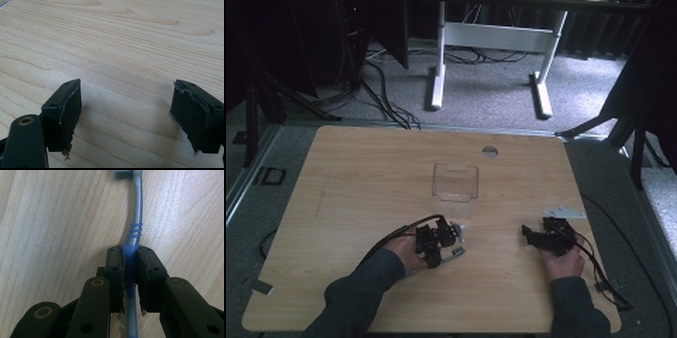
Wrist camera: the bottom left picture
the grey-and-blue plastic toothbrush at column 136, row 215 depth: 4 inches.
the spot at pixel column 119, row 264 depth (from camera): 3 inches.
depth reading for the spot at pixel column 138, row 309: 4 inches.
